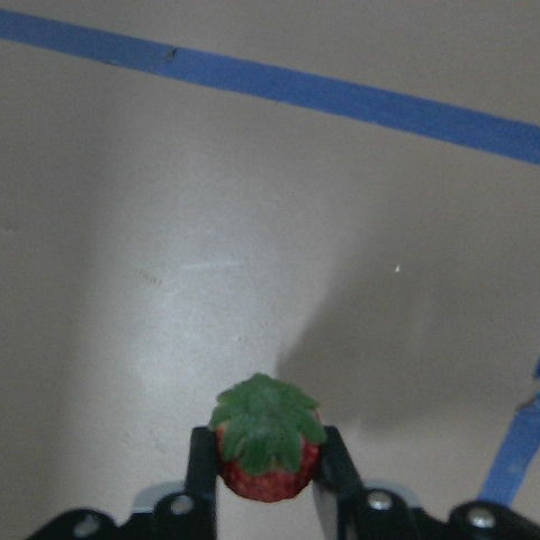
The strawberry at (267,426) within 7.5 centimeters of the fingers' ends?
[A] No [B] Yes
B
